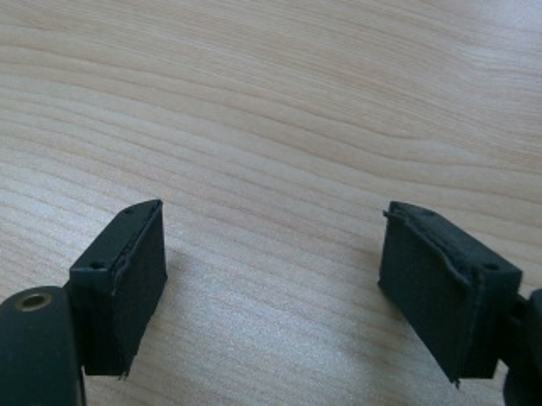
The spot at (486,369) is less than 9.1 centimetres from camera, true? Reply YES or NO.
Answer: YES
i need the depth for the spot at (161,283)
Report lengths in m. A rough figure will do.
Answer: The camera is 0.10 metres from the spot at (161,283).
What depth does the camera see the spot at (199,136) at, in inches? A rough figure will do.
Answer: Somewhere near 5 inches.
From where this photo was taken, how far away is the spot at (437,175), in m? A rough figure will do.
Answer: 0.13 metres, roughly.
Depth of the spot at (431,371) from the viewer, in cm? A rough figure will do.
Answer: I'd say 10 centimetres.
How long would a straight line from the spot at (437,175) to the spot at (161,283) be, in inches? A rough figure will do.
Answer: Somewhere around 4 inches.
